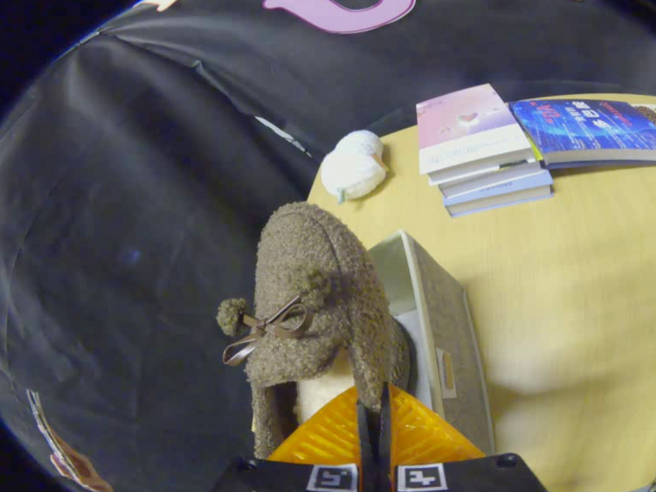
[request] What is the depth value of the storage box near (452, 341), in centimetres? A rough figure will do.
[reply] 20 cm
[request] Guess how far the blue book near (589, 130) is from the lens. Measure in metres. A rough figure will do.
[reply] 0.25 m
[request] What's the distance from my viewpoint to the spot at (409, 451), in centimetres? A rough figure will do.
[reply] 7 cm
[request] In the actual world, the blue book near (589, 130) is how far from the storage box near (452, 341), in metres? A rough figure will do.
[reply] 0.41 m
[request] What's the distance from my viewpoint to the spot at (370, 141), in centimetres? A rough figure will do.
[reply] 57 cm
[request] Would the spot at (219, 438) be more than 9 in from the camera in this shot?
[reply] Yes
